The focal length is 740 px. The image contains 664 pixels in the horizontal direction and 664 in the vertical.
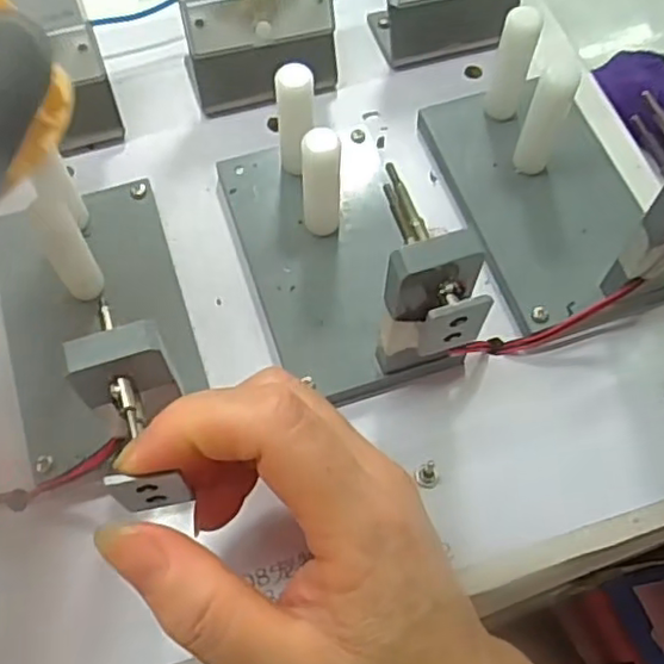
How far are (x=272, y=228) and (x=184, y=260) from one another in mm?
40

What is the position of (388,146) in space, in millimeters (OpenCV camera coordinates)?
(26, -85, 343)

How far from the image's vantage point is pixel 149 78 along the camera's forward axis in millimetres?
357

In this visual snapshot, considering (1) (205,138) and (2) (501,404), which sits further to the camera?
(1) (205,138)

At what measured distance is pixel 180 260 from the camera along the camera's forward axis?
1.036 ft

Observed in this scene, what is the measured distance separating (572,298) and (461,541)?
0.107m

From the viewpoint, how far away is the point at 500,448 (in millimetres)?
284

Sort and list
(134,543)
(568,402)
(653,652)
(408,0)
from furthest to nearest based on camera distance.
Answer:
1. (653,652)
2. (408,0)
3. (568,402)
4. (134,543)

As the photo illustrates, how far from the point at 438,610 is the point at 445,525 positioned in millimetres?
74

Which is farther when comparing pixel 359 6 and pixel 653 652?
pixel 653 652

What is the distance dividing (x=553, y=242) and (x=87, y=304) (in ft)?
0.630

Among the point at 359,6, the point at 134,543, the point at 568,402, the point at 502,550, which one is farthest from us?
the point at 359,6

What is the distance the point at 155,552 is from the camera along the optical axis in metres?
0.181

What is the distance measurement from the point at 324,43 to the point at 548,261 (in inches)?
5.71

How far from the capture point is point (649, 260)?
268mm

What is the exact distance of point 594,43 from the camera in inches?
18.04

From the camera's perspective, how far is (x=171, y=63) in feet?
1.181

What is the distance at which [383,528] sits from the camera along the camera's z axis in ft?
0.625

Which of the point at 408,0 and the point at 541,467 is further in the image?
the point at 408,0

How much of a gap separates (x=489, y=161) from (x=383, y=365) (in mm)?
109

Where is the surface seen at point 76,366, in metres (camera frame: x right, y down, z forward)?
(-0.071, 0.010, 0.204)

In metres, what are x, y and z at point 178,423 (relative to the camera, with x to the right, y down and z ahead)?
(-0.039, 0.023, 0.185)

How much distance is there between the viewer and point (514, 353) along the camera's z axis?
29.7 centimetres
